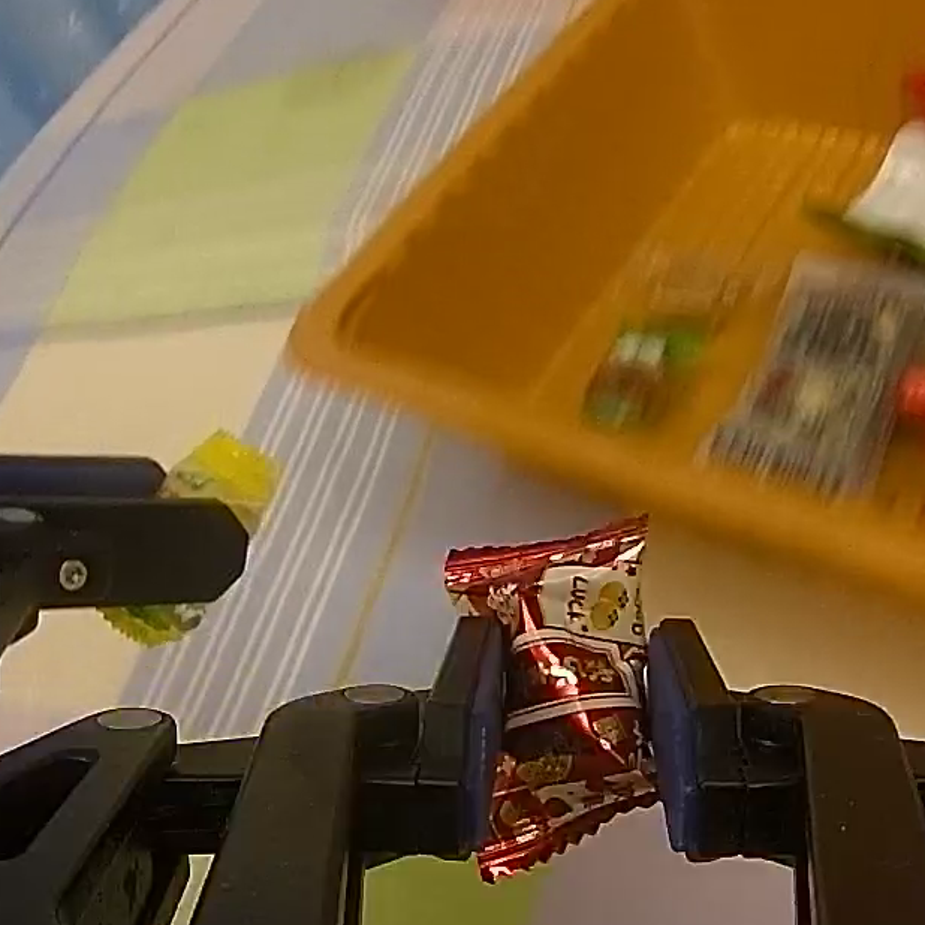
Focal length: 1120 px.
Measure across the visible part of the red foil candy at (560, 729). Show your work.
Physical size ≈ 4.1 cm
Edges: (543, 543), (572, 845)
Apparent size = √((572 − 543)² + (845 − 543)²) = 303 px
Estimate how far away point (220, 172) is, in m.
0.512
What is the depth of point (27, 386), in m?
0.447
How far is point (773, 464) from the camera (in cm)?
27.1
